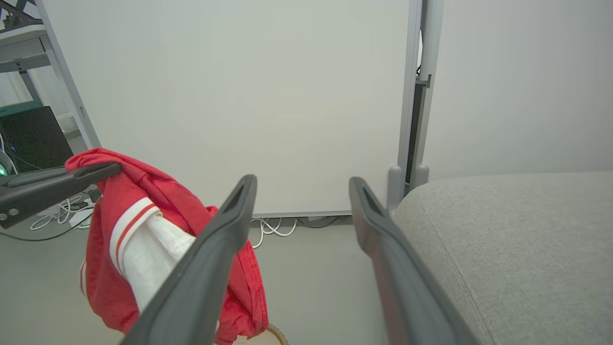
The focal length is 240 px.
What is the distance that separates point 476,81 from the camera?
586 millimetres

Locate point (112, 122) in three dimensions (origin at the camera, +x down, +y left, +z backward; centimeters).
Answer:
(-15.7, 60.6, -72.1)

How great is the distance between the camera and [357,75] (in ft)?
2.00

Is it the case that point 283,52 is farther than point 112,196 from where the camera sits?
Yes

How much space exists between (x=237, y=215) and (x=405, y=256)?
56mm

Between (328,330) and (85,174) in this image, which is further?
(328,330)

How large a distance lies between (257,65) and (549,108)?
0.79 metres

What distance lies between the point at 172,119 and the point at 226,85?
0.683 feet

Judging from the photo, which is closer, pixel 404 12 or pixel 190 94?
pixel 404 12

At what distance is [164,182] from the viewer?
196mm

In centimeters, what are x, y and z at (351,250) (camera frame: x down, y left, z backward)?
(25.3, -15.0, -75.4)

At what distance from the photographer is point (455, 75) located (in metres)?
0.59

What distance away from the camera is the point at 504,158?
2.212ft

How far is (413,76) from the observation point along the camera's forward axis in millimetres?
601

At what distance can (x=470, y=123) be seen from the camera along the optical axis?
2.094 ft

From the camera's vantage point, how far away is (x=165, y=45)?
0.61 metres

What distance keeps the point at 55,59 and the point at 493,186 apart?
113.6 cm

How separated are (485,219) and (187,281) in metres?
0.38

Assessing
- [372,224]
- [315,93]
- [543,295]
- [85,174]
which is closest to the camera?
[372,224]

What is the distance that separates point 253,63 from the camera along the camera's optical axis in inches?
24.18

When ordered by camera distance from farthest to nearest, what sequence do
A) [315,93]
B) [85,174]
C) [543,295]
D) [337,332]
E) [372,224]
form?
[315,93] → [337,332] → [543,295] → [85,174] → [372,224]

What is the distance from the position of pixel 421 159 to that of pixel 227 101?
597 millimetres

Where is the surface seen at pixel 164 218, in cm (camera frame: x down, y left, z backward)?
(3.8, 11.5, -19.0)
